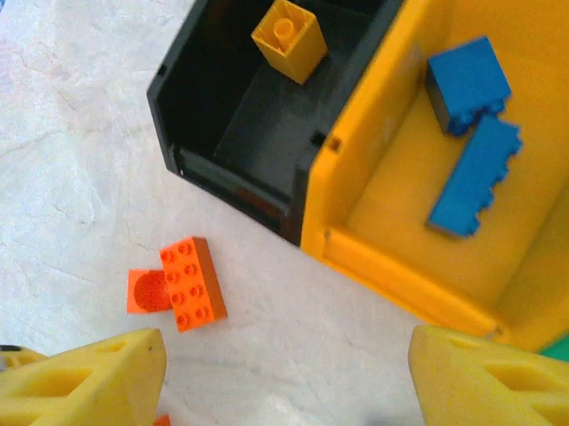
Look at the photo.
Camera frame question: should the TCP go up or down to point at the black bin located at x=258, y=115? Use a full sentence.
Judging by the wrist camera, the tool tip reaches alignment with the black bin located at x=258, y=115 by moving up.
Distance the end effector must still advance to draw level with the black bin located at x=258, y=115? A rough figure will do. Use a full sentence.
For the fingertips to be even with the black bin located at x=258, y=115, the arm must advance 209 millimetres.
Do you need to move left to be aligned with the yellow-orange bin located at x=391, y=209?
no
please estimate depth for the yellow-orange bin located at x=391, y=209
A rough figure will do. Use a full sentence.
The yellow-orange bin located at x=391, y=209 sits 223 millimetres from the camera.
Which way is the black bin located at x=258, y=115, left or right of the gripper jaws? Use a full sentence.
Relative to the gripper, the black bin located at x=258, y=115 is on the left.
